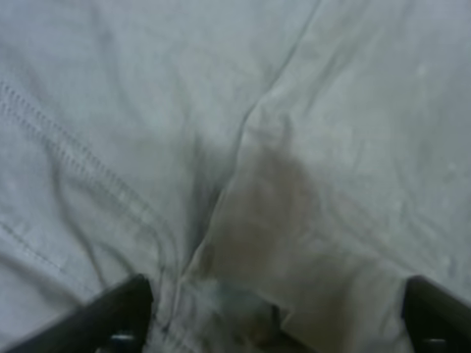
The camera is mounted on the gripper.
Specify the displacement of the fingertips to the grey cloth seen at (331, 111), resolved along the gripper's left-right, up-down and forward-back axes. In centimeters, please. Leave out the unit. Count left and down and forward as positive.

-2.8, -3.2, +9.5

